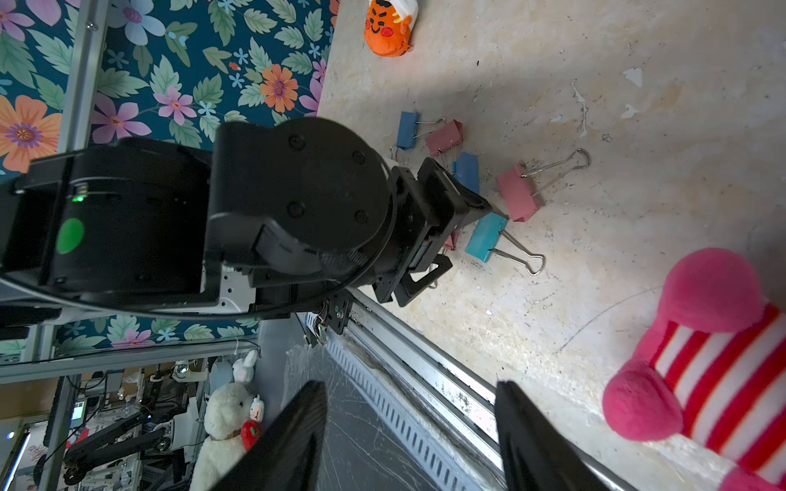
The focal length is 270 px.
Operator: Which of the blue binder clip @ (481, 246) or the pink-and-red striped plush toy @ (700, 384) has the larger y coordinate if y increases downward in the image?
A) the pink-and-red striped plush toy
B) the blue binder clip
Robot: A
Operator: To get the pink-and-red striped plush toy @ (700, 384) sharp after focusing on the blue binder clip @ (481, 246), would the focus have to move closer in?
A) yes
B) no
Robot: A
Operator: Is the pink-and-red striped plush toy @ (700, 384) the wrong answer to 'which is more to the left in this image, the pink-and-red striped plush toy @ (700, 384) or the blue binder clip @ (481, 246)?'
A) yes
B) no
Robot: A
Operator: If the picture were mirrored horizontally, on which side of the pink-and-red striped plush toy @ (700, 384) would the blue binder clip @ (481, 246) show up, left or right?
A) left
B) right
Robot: B
